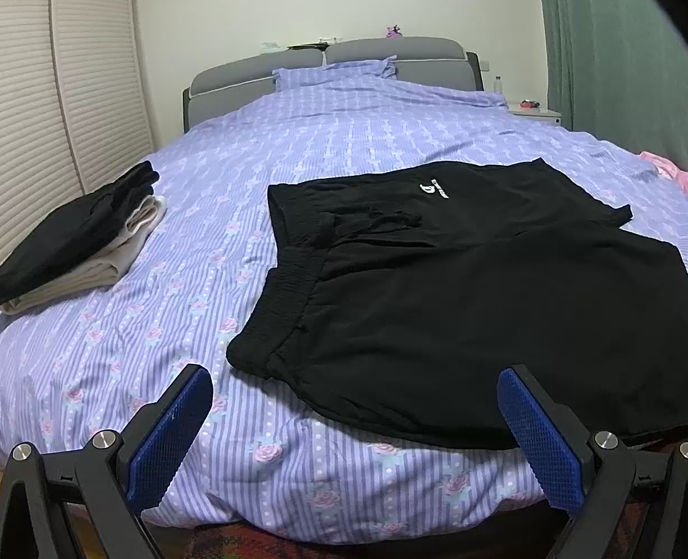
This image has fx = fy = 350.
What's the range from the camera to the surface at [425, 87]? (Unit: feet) Approx. 4.9 ft
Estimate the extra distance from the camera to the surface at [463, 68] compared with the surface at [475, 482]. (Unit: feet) Approx. 4.8 ft
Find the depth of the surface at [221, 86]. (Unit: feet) Approx. 5.9 ft
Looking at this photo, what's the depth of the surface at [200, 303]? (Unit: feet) Approx. 1.2 ft
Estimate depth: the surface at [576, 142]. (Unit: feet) Approx. 2.4 ft
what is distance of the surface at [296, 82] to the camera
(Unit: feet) Approx. 5.5 ft
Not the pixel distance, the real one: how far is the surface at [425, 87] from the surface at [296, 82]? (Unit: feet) Approx. 2.3 ft
